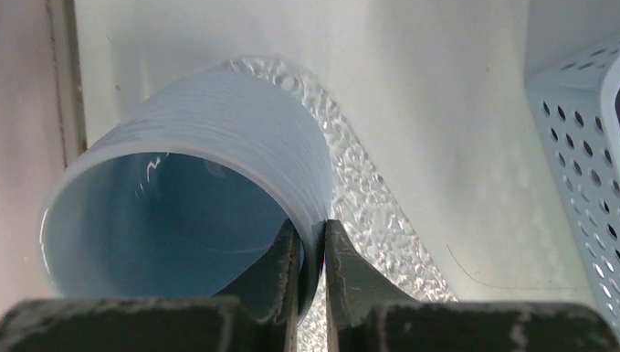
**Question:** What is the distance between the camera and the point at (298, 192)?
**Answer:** 12.5 centimetres

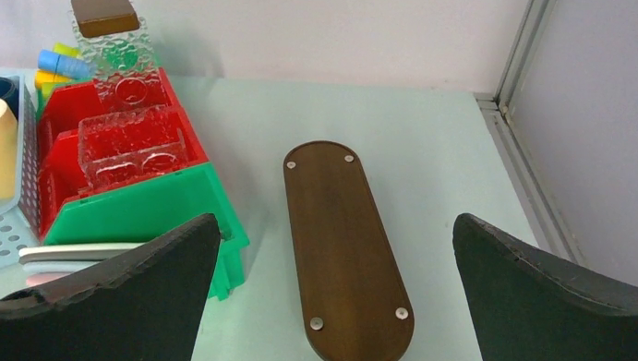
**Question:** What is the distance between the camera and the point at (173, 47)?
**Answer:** 72.0 centimetres

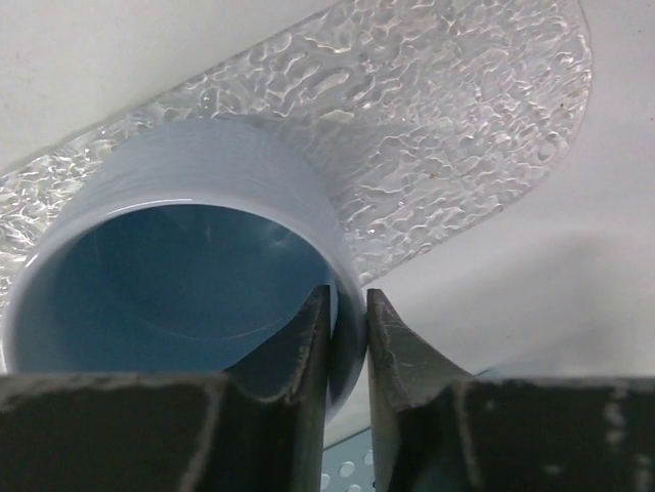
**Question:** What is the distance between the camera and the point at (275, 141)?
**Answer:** 18.1 centimetres

